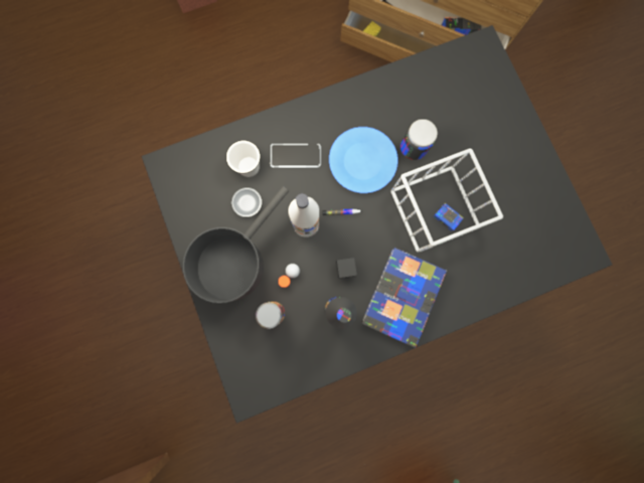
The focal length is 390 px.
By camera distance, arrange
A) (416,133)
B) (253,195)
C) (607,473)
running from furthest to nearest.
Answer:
(607,473)
(253,195)
(416,133)

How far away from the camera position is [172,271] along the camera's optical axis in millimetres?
2076

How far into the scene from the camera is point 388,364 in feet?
6.635

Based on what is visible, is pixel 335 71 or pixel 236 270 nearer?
pixel 236 270

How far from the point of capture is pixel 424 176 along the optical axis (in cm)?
115.6

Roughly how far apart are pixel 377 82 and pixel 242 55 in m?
1.318

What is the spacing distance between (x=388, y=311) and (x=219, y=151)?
69.4 centimetres

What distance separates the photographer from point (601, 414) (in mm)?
1999

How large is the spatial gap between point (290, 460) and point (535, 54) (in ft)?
8.509

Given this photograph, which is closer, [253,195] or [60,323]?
[253,195]

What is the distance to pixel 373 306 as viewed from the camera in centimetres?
111.0

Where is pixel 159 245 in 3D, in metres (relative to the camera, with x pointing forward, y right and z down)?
(2.094, -0.867, 0.019)

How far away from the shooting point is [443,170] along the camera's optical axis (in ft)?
3.891

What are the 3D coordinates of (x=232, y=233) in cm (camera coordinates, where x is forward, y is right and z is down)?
(112.6, -25.6, -2.2)

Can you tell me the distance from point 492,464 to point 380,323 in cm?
141.1

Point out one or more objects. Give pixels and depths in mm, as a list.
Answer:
- can [270,314]: 1014 mm
- jar [419,139]: 1090 mm
- box [448,216]: 1154 mm
- book [404,297]: 1114 mm

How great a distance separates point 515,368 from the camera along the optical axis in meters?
2.026

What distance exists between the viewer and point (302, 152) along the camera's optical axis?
1.191 m
